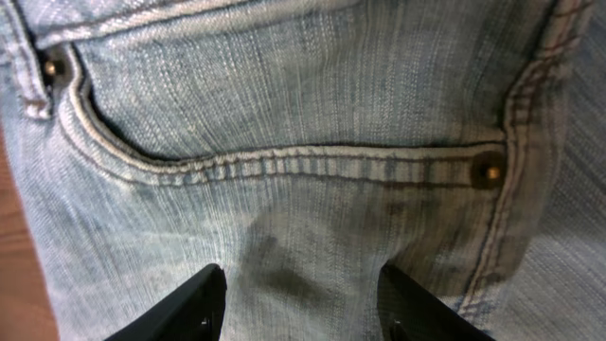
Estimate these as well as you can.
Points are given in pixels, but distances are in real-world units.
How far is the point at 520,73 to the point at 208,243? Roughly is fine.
It comes to 10 centimeters.
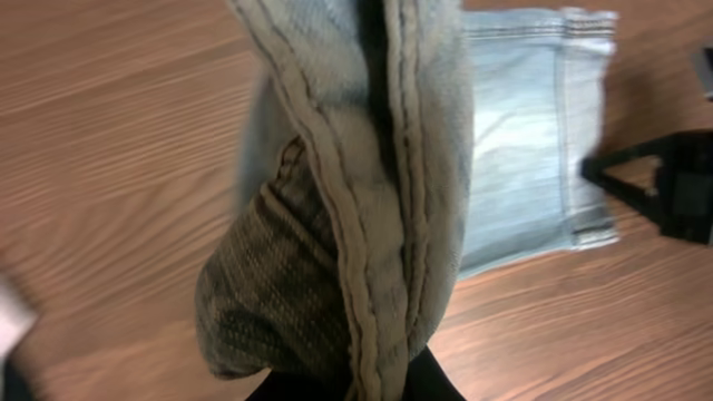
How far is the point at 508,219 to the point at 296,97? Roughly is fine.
It comes to 28 centimeters.
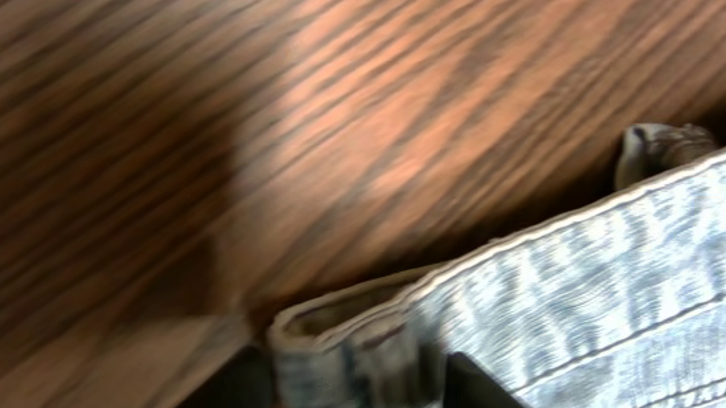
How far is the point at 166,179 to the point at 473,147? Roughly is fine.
It comes to 8 centimeters.
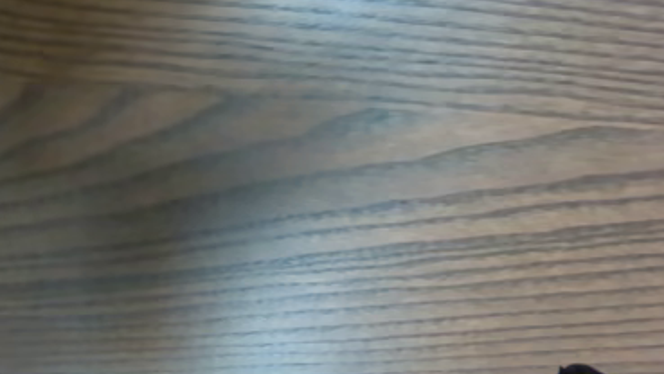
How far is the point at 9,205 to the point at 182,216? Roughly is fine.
It comes to 6 centimeters.
